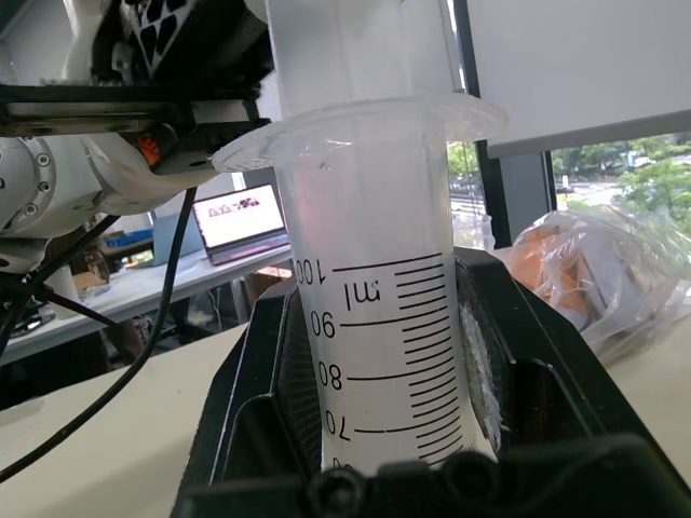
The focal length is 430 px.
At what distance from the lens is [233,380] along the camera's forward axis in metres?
0.068

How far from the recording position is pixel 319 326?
0.269 ft

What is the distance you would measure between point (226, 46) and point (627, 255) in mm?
329

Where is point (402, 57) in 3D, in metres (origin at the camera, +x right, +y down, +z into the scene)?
(0.011, -0.036, 0.077)

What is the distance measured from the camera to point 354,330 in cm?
7.8

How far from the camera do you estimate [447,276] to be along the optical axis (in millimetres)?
81

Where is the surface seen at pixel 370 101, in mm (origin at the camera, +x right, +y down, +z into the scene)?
(5, -26, 72)

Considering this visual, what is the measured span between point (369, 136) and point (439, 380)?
0.154 ft

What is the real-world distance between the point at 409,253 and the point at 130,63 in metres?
0.106

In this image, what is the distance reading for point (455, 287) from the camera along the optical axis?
3.28 inches

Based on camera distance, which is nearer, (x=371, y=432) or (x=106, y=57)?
(x=371, y=432)

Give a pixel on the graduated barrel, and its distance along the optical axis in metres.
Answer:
(378, 356), 0.078 metres

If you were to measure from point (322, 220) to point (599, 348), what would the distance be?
1.039 feet

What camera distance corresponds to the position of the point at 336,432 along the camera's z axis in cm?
8.4

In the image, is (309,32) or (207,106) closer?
(309,32)

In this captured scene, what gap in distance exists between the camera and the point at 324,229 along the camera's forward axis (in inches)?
3.09

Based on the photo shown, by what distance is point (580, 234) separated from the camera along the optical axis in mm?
339
